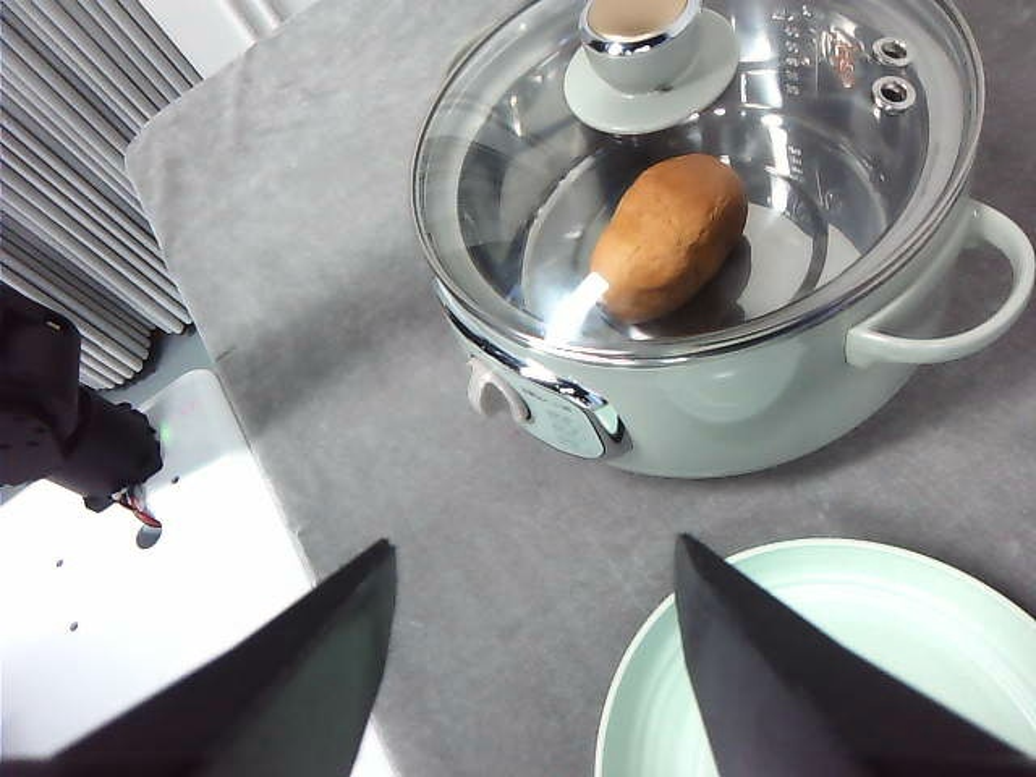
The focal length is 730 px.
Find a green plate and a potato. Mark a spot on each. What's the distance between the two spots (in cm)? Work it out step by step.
Green plate: at (915, 636), depth: about 31.5 cm
Potato: at (667, 235), depth: about 33.8 cm
Difference across the image: about 20.4 cm
Depth difference = 33.8 - 31.5 = 2.3 cm
Distance = sqrt(difference across the image^2 + depth difference^2) = sqrt(20.4^2 + 2.3^2) = 20.5 cm
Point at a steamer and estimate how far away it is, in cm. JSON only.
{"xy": [713, 243], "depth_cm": 34.7}
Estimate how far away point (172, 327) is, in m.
1.67
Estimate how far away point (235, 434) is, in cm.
49.5
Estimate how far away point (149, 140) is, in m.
0.69
